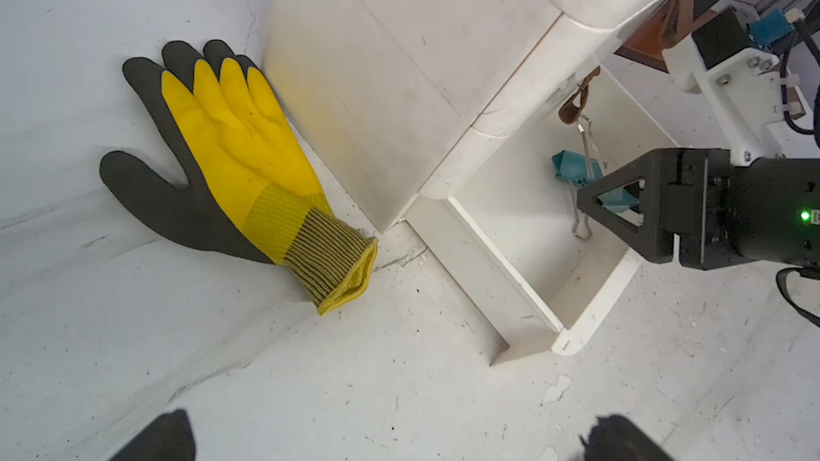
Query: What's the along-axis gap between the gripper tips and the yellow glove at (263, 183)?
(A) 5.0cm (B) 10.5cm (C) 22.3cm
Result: (C)
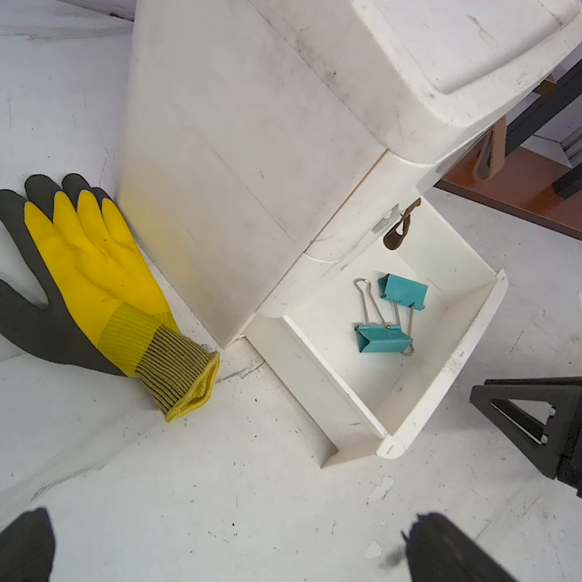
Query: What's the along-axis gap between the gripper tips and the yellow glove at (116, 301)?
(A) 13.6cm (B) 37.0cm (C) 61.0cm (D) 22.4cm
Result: (D)
